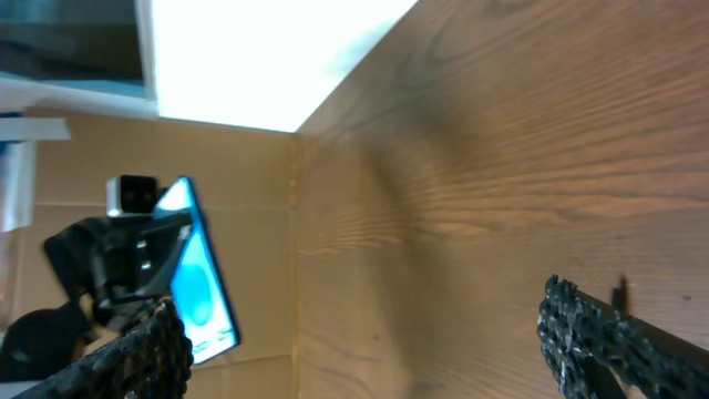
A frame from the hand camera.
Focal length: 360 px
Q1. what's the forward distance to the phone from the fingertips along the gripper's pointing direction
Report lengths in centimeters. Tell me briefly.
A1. Looks like 17.3 cm.

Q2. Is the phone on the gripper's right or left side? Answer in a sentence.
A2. That's left.

